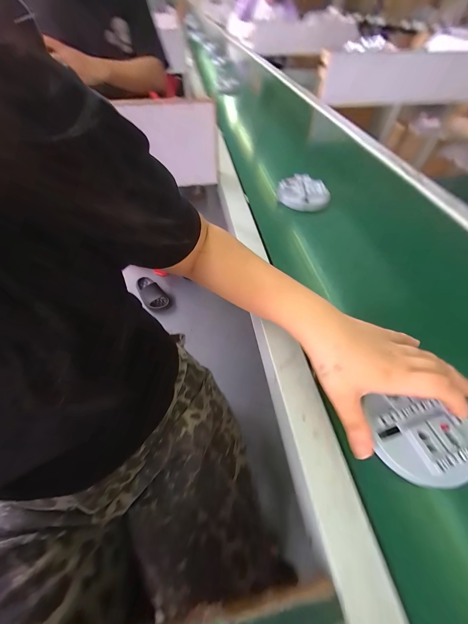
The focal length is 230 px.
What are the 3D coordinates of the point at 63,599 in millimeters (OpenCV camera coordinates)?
(-204, 345, 281)

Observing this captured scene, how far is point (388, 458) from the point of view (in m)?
0.21

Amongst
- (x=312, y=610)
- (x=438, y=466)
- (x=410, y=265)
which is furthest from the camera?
(x=410, y=265)

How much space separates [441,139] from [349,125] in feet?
3.63

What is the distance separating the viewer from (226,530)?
312 mm

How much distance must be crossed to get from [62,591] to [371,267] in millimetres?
1164

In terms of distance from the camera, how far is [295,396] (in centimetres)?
25.2

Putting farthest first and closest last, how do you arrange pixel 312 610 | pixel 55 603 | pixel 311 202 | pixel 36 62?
pixel 311 202
pixel 55 603
pixel 312 610
pixel 36 62

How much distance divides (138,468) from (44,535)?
0.425ft

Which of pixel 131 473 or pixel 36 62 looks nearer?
pixel 36 62

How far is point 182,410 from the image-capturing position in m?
0.37

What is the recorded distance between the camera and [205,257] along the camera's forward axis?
29.4cm

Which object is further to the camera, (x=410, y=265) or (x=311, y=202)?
(x=410, y=265)

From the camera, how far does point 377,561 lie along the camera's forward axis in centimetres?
17.9

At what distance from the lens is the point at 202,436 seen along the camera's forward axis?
0.34 m

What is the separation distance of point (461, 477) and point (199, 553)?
30.2 cm

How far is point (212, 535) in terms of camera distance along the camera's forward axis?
305mm

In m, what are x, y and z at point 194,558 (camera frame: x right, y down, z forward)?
(-0.049, 0.308, 0.293)

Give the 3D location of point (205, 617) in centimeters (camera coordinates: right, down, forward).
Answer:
(-1.9, 21.2, 16.3)

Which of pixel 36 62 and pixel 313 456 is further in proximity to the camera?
pixel 313 456

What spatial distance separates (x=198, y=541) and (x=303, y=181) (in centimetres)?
63.8

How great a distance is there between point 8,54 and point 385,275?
3.643 feet

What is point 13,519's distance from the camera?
0.983 ft
